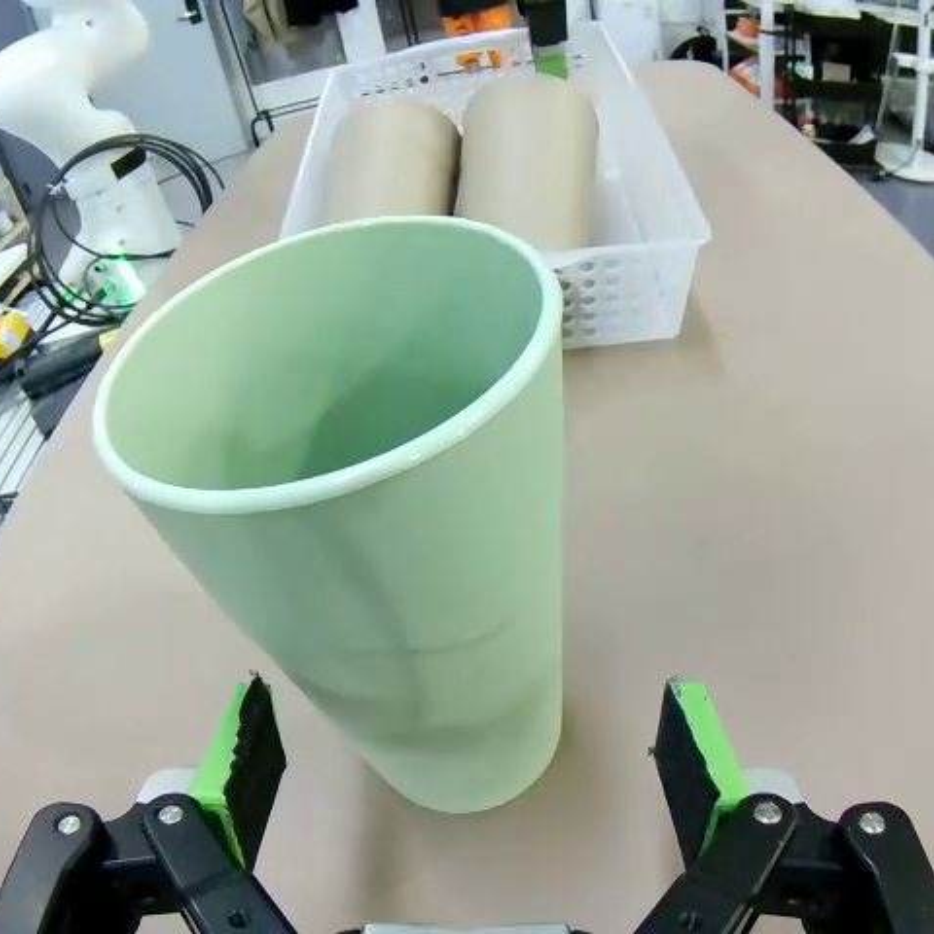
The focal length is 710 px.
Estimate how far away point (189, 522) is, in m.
0.098
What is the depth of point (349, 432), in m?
0.167
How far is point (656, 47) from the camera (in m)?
3.289
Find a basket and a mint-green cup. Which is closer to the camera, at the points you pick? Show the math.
Basket: at (627, 283), depth ≈ 32.2 cm
Mint-green cup: at (333, 419), depth ≈ 16.5 cm
Compare the depths: 16.5 < 32.2
Closer: mint-green cup
